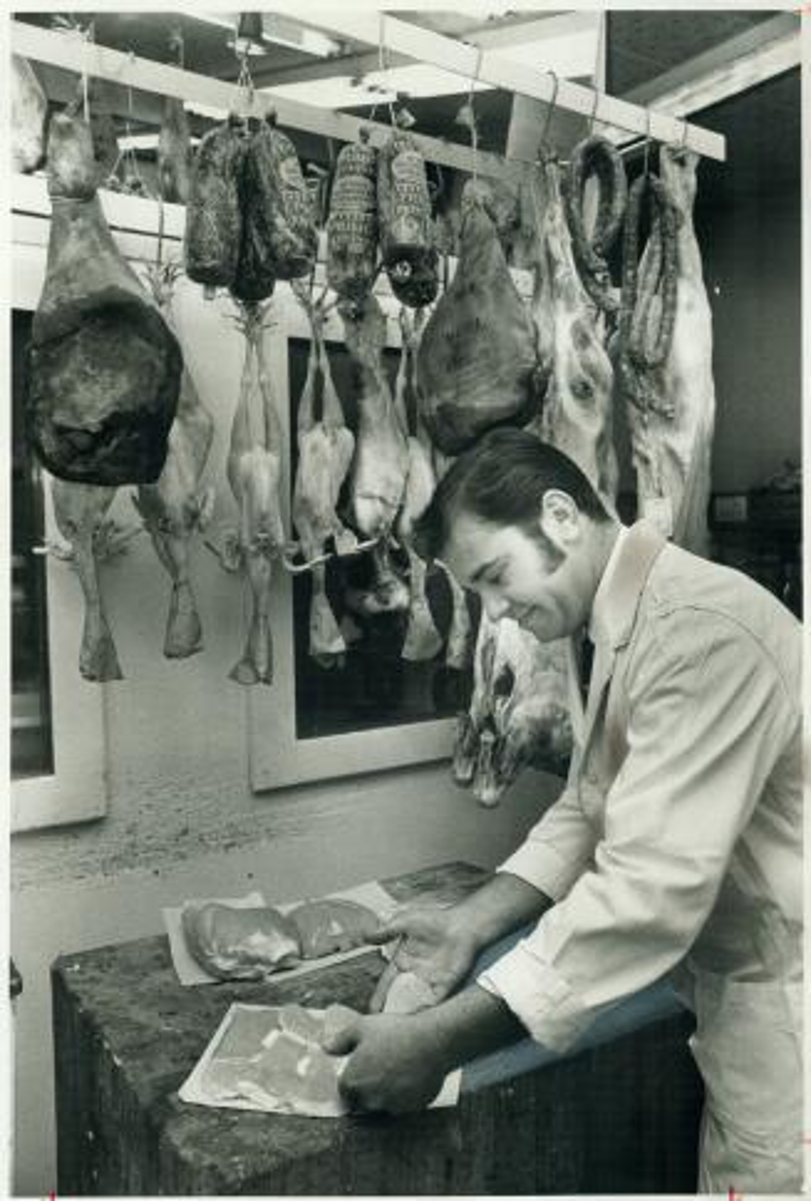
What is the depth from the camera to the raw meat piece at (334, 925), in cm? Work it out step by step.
Edges: (295, 934), (378, 916)
Physical size across the line of sight ≈ 18.7 cm
Apparent size = sqrt((378 - 295)^2 + (934 - 916)^2) = 85 px
Focal length ≈ 1030 px
Depth = focal length * physical size / apparent size = 1030 * 18.7 / 85 = 226.6 cm
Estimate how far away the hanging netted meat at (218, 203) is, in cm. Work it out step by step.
Edges: (222, 122), (216, 289)
Physical size across the line of sight ≈ 33.0 cm
Apparent size = sqrt((222 - 216)^2 + (289 - 122)^2) = 167 px
Depth = focal length * physical size / apparent size = 1030 * 33.0 / 167 = 203.5 cm
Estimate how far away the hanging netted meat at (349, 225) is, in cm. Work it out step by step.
Edges: (359, 132), (359, 299)
Physical size across the line of sight ≈ 34.5 cm
Apparent size = 299 - 132 = 167 px
Depth = focal length * physical size / apparent size = 1030 * 34.5 / 167 = 212.8 cm
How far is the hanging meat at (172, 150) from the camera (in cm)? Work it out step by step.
Edges: (176, 99), (170, 202)
Physical size across the line of sight ≈ 27.6 cm
Apparent size = sqrt((176 - 170)^2 + (202 - 99)^2) = 103 px
Depth = focal length * physical size / apparent size = 1030 * 27.6 / 103 = 276.0 cm
